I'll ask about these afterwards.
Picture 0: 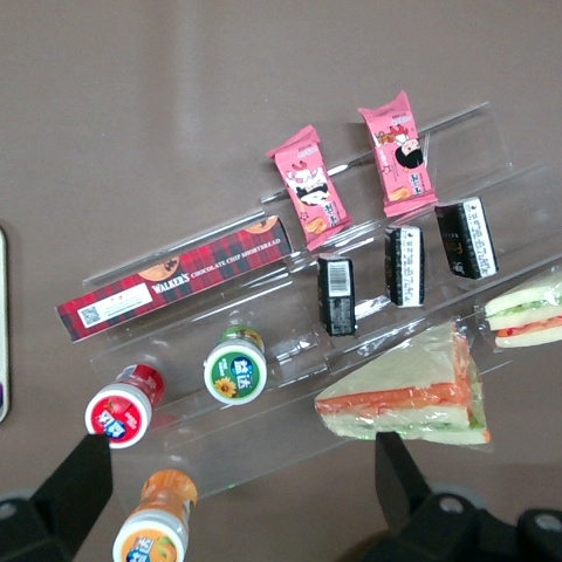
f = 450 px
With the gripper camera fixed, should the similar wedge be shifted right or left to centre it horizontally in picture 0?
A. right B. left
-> B. left
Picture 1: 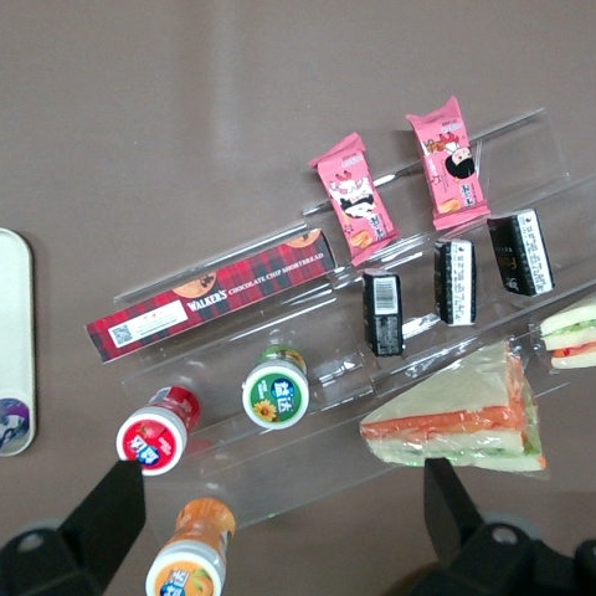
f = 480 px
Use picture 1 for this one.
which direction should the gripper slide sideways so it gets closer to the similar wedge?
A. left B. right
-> B. right
